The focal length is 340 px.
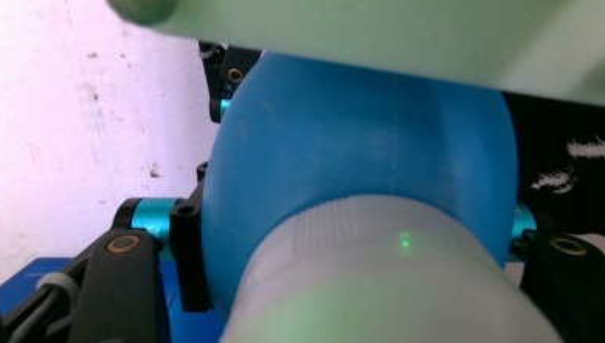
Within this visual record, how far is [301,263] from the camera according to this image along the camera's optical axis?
6.4 centimetres

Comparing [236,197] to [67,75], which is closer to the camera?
[236,197]

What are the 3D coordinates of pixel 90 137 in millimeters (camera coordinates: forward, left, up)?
(274, 176, 28)

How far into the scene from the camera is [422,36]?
0.05 meters

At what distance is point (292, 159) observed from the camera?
3.22 inches

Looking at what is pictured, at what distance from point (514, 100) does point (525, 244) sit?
11.04 inches

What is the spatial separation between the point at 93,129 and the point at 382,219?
280mm

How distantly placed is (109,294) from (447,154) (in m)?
0.08

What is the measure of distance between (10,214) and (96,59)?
0.564 feet

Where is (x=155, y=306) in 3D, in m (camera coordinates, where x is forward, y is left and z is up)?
(0.066, 0.029, -0.027)

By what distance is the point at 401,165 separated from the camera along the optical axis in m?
0.08

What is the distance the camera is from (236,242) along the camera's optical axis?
0.289 ft

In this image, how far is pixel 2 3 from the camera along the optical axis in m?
0.24

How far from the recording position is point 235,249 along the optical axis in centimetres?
8.8

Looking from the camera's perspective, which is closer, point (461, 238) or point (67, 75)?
point (461, 238)

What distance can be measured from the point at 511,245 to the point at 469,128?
41mm

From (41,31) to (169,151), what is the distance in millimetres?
126

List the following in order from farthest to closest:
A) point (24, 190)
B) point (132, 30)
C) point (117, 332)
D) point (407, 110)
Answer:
point (24, 190)
point (132, 30)
point (407, 110)
point (117, 332)

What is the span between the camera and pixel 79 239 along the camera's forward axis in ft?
1.01

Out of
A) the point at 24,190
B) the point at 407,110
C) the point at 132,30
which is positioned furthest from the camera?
the point at 24,190

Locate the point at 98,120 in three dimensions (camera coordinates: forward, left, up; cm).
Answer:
(27.0, 16.6, 4.2)

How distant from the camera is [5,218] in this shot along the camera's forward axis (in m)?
0.30
